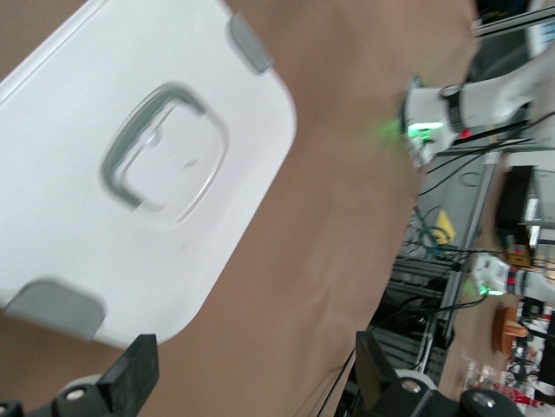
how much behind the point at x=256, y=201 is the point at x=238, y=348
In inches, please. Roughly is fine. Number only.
8
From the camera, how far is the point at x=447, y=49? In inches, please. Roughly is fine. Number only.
45
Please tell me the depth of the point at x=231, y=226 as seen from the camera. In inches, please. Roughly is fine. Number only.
15
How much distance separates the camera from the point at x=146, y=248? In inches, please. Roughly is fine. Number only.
12
